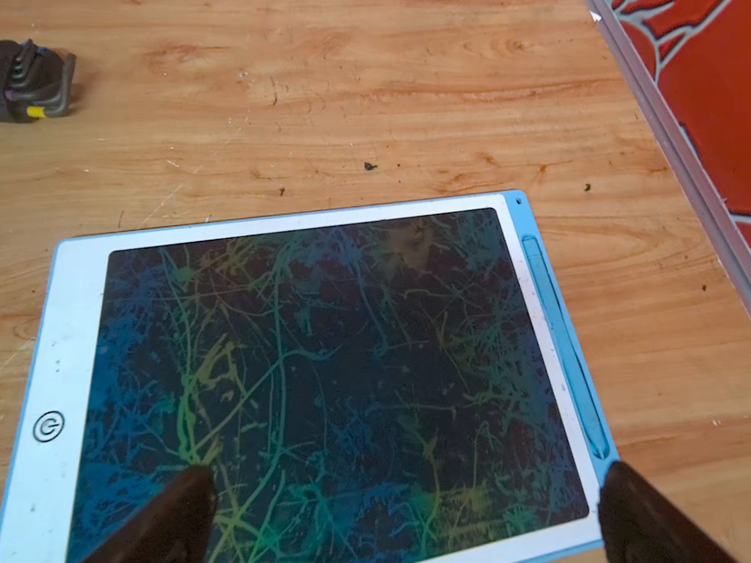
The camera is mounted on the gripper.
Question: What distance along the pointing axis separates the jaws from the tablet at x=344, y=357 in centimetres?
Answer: 11.0 cm or so.

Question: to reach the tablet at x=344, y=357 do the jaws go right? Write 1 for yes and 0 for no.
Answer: 0

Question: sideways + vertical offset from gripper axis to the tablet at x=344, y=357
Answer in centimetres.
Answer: It's 3.6 cm left and 5.5 cm down in the gripper's frame.

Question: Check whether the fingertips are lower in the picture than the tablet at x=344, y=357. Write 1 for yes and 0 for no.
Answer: 1.

